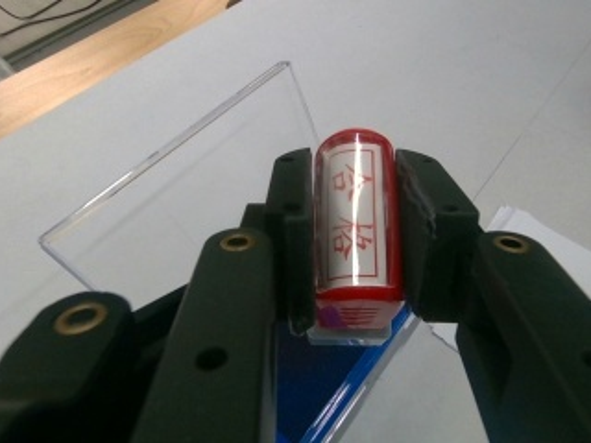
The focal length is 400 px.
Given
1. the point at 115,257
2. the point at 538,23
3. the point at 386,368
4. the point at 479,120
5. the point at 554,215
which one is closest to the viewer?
the point at 386,368

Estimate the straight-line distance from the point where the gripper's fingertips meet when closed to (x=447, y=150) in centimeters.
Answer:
21.0

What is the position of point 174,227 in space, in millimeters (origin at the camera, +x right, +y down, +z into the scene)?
(-74, 4, 255)

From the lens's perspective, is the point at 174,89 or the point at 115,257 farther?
the point at 174,89

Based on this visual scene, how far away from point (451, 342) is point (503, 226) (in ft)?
0.289

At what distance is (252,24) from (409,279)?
36.0cm

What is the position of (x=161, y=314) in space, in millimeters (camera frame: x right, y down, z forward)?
(-25, 18, 78)

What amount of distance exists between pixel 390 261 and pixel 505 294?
3.5 cm

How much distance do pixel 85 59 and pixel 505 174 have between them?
1.310 feet

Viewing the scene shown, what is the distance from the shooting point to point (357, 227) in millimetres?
98

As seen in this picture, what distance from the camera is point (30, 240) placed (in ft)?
0.861

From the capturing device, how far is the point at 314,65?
347 mm

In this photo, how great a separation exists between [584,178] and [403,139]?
13.0 cm

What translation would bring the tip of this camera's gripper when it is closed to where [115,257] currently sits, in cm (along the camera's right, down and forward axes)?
(-11.2, 2.5, 12.2)

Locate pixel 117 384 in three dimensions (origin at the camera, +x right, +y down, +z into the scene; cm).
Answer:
(-2.6, 2.4, 6.1)

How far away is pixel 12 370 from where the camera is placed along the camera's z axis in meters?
0.054

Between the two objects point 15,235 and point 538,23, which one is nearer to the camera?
point 15,235

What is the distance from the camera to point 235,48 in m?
0.365

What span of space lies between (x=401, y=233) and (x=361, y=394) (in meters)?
0.123

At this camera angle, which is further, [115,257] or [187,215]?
[187,215]

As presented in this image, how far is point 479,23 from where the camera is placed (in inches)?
14.76

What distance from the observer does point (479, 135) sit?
29.3 cm

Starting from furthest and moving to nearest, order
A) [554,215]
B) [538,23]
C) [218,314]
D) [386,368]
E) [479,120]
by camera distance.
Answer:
[538,23]
[479,120]
[554,215]
[386,368]
[218,314]

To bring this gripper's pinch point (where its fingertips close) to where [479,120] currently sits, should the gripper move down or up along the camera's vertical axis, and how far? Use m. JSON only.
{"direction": "up", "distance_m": 0.074}

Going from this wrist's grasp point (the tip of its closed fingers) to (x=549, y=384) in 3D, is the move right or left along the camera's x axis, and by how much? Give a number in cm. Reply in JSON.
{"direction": "right", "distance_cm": 2.0}

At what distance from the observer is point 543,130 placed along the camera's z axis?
0.294 m

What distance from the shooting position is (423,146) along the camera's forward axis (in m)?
0.290
